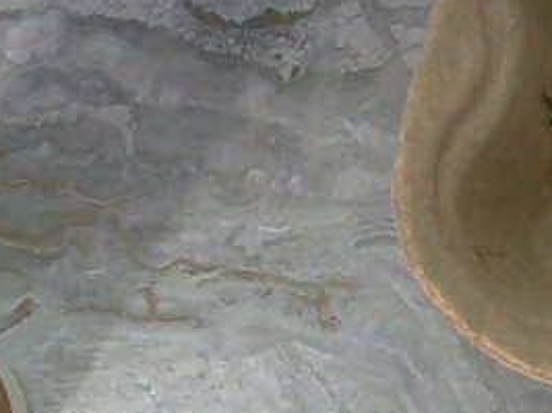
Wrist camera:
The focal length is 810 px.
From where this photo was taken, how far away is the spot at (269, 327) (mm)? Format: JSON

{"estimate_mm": 224}

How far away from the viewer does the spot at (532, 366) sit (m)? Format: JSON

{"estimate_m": 0.143}

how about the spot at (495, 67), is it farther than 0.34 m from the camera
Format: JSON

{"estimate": false}

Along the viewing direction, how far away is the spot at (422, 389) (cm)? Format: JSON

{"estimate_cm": 20.8}

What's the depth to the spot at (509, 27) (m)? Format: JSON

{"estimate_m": 0.159}

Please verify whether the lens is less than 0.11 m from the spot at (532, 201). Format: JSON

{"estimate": false}

